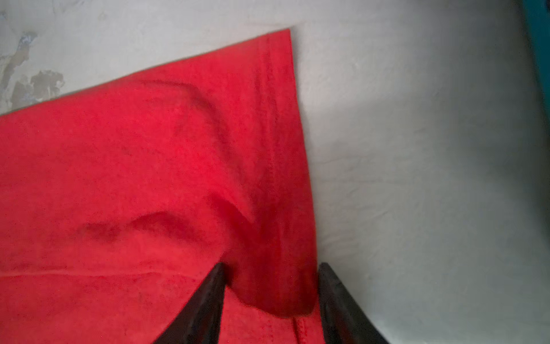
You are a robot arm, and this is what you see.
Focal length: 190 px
### Does the red hem at (274, 285) lie closer than 3 cm to the tips of the claw? (yes/no)
yes

